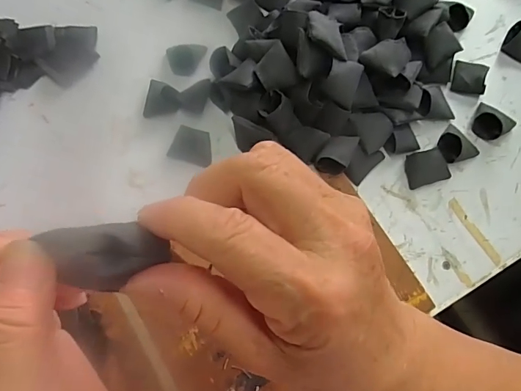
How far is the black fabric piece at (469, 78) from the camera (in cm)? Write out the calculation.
Endpoints: (451, 79), (485, 86)
Actual size ≈ 3.8 cm
Apparent size = √((485 − 451)² + (86 − 79)²) = 35 px
Focal length ≈ 420 px
Depth = focal length × actual size ÷ apparent size = 420 × 3.8 ÷ 35 = 45.6 cm
